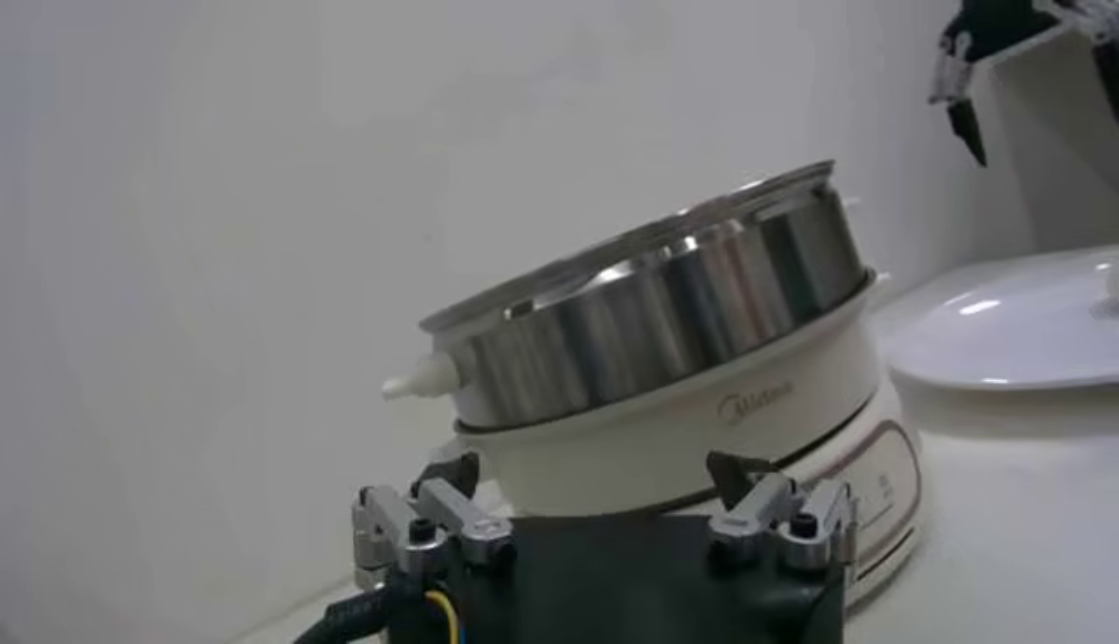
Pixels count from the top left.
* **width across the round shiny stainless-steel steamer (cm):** 7.1
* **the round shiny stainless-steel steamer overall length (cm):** 22.7
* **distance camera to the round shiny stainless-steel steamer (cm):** 26.5
